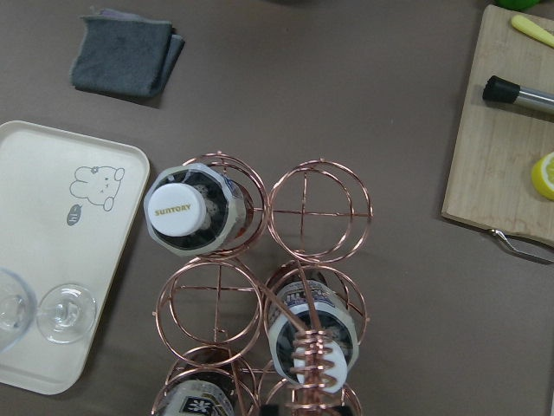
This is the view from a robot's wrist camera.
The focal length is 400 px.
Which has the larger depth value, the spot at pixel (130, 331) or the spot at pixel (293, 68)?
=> the spot at pixel (293, 68)
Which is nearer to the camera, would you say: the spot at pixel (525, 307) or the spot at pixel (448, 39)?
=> the spot at pixel (525, 307)
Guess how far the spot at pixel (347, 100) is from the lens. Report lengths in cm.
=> 55.7 cm
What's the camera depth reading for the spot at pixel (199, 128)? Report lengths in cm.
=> 54.6 cm
